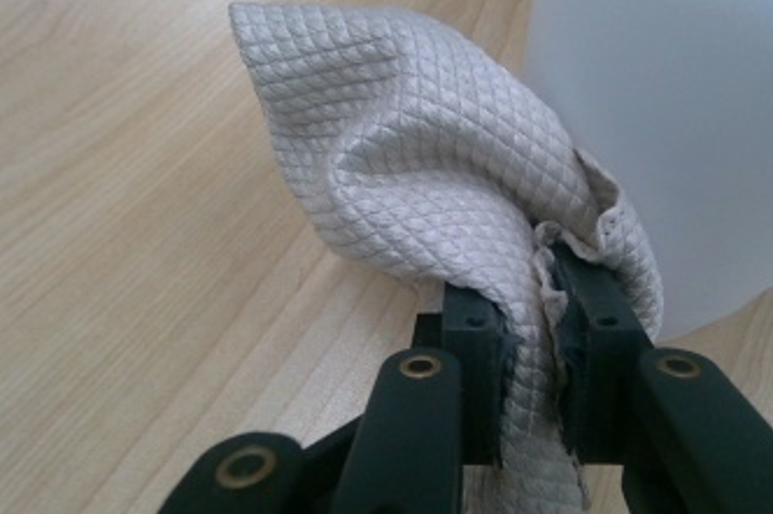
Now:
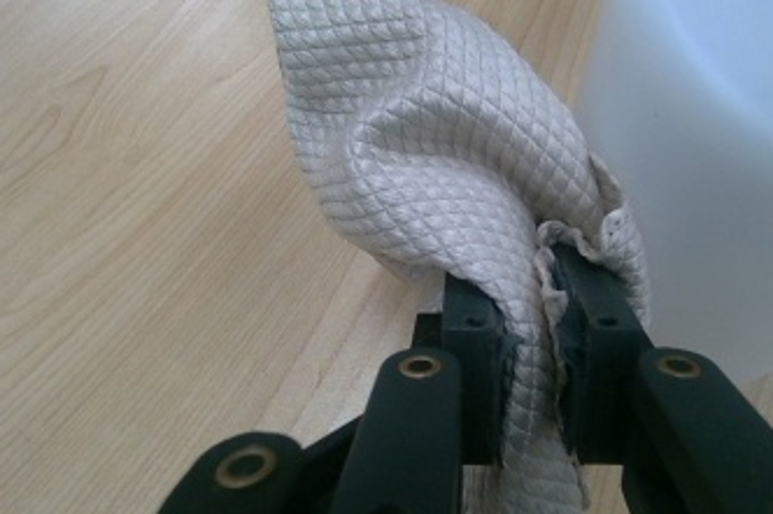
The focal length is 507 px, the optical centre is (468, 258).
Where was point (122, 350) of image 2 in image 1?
[95, 241]
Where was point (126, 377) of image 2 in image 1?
[98, 268]
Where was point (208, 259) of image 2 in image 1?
[191, 159]
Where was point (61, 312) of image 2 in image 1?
[34, 201]
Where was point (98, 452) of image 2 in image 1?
[63, 339]
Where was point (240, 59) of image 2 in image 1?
out of view
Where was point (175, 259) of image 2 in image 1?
[158, 157]
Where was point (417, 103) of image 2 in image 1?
moved
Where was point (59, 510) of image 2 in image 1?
[17, 393]
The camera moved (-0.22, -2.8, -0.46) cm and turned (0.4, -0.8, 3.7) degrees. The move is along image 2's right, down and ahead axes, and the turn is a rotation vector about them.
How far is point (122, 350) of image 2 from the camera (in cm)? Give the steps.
In image 1: (95, 241)
Lens distortion: small
With the camera's turn undone = (95, 241) rotated by (-0.4, 0.8, -3.7) degrees = (106, 268)
Shift in y = 268 - 350 = -82 px
Pixels from centre = 268 - 258 = 10 px
Depth = (focal length * move down - pixels from centre * move ahead) / shift = (507 * (-2.8) - 10 * (-0.46)) / (-82) = (-1419.6 - (-4.6)) / (-82) = -1415 / (-82) = 17.3 cm
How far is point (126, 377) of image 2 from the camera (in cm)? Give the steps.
In image 1: (98, 268)
Lens distortion: small
With the camera's turn undone = (98, 268) rotated by (-0.4, 0.8, -3.7) degrees = (110, 295)
Shift in y = 295 - 377 = -82 px
Pixels from centre = 295 - 258 = 37 px
Depth = (focal length * move down - pixels from centre * move ahead) / shift = (507 * (-2.8) - 37 * (-0.46)) / (-82) = (-1419.6 - (-17.02)) / (-82) = -1402.58 / (-82) = 17.1 cm
